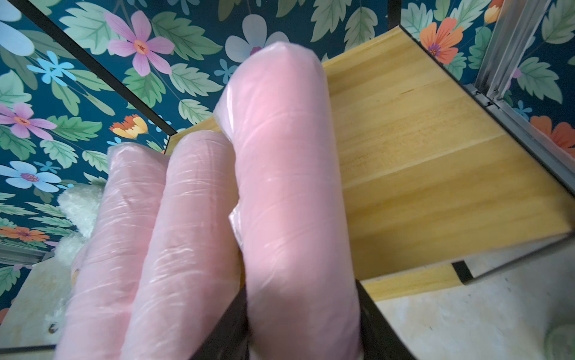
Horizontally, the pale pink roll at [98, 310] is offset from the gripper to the left.
